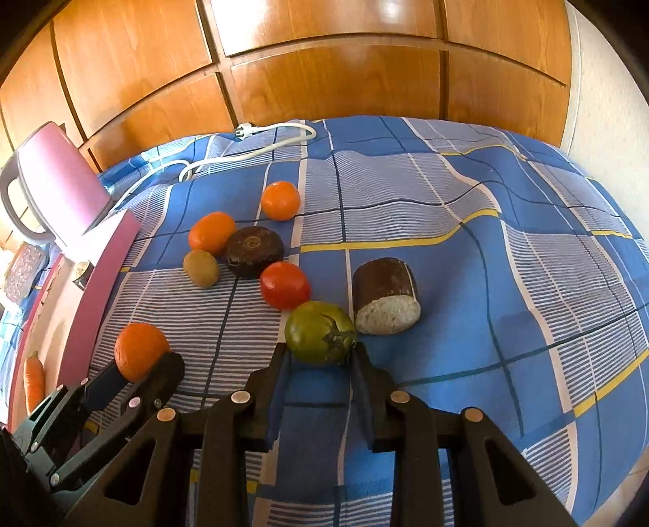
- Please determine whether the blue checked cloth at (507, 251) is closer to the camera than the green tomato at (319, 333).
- No.
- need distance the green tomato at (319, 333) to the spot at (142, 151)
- 56.5 cm.
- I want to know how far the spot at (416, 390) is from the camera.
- 10.6 cm.
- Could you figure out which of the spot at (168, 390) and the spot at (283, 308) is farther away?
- The spot at (283, 308).
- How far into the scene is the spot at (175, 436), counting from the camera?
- 5.7 cm.
